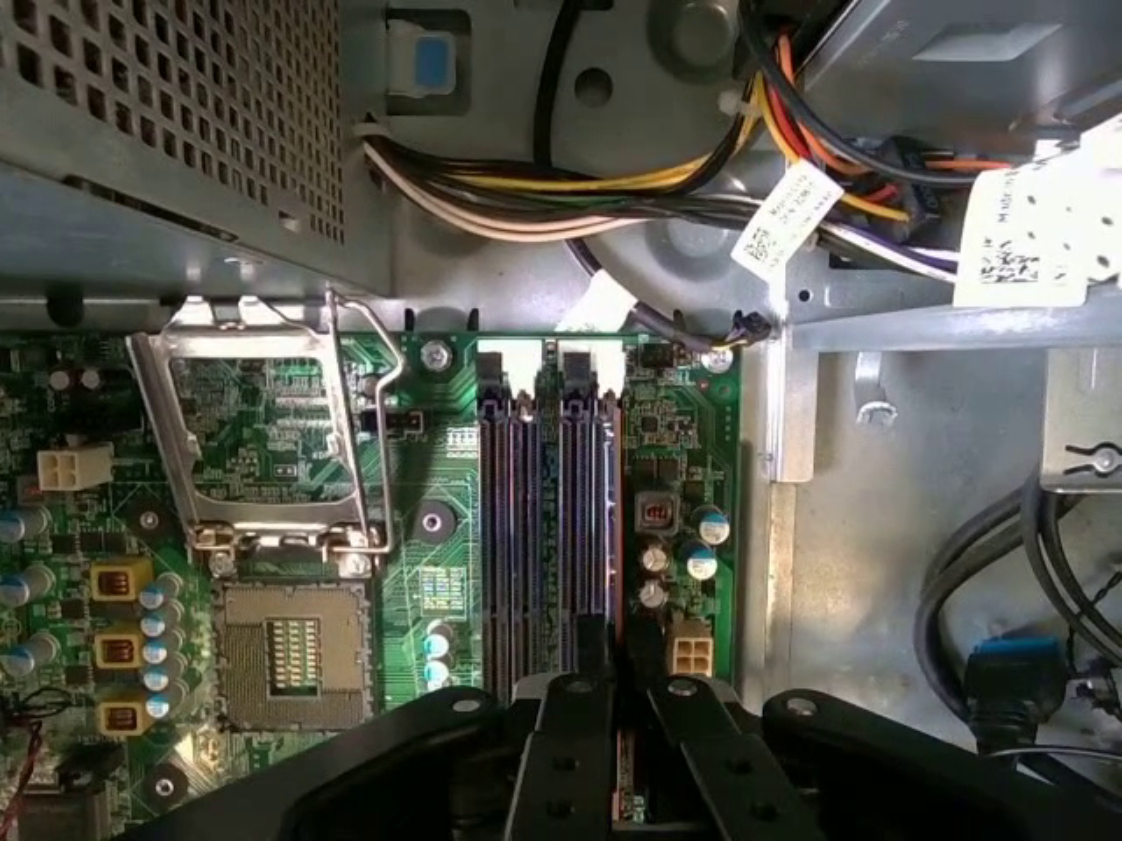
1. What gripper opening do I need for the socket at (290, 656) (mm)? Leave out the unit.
40
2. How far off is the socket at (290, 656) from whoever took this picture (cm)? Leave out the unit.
18.5
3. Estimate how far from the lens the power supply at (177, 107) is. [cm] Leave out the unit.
8.1
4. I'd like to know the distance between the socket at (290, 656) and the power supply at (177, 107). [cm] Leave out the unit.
14.7
